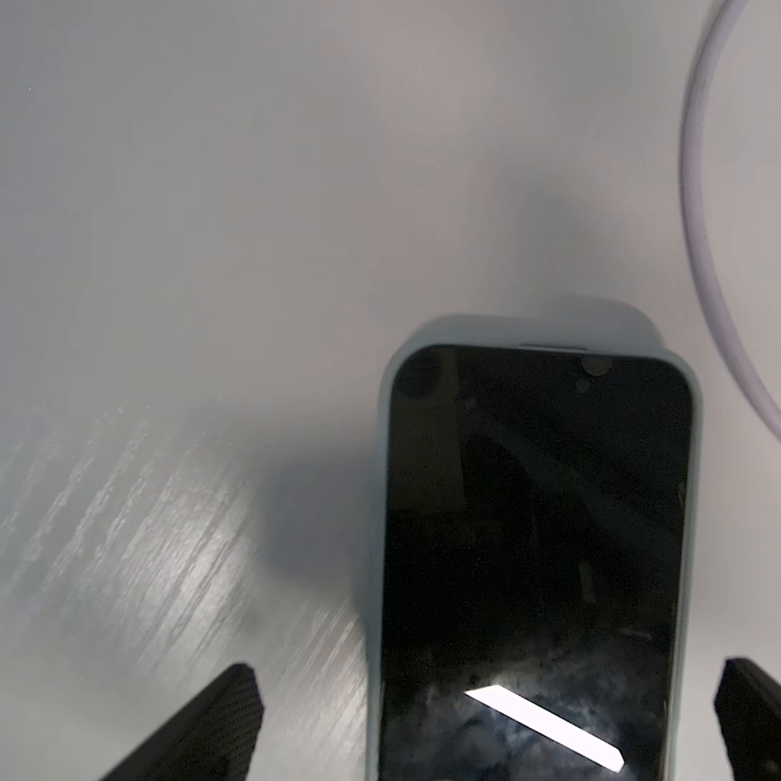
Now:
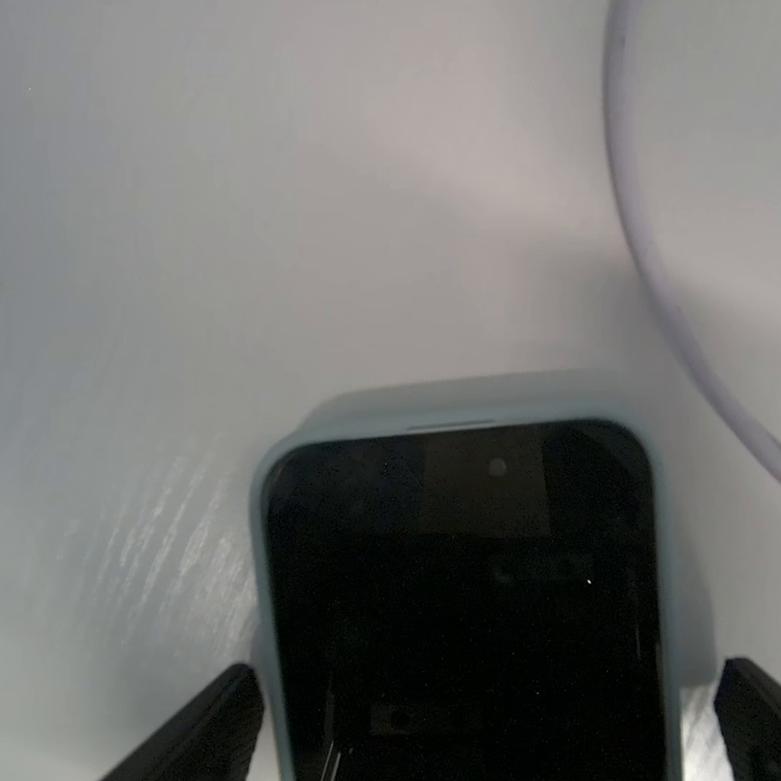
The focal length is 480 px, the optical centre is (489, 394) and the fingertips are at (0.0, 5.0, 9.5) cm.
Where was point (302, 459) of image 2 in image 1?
[432, 357]
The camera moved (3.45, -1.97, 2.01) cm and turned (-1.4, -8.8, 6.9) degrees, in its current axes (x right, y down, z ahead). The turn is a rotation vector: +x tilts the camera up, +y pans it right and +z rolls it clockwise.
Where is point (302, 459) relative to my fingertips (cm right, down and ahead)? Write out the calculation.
Same point in image 1: (432, 357)
Lens distortion: small
Without the rotation = (432, 357) rotated by (1.4, 8.8, -6.9) degrees = (501, 348)
Shift in x = 501 - 302 = 199 px
Pixels from centre = 501 - 489 = 12 px
Depth = (focal length × move right - pixels from centre × move ahead) / shift = (480 × 3.45 - 12 × 2.01) / 199 = (1656 - 24.12) / 199 = 1631.88 / 199 = 8.2 cm
Right of the camera = (x - centre x) × depth / focal length = (302 - 489) × 8.2 / 480 = -3.2 cm
Down from the camera = (y - centre y) × depth / focal length = (459 - 394) × 8.2 / 480 = 1.1 cm
From the fingertips = (right, down, depth) - fingertips = (-3.2, 1.1, 8.2) - (0.0, 5.0, 9.5) = (-3.2, -3.9, -1.3) cm
Between the fingers? no
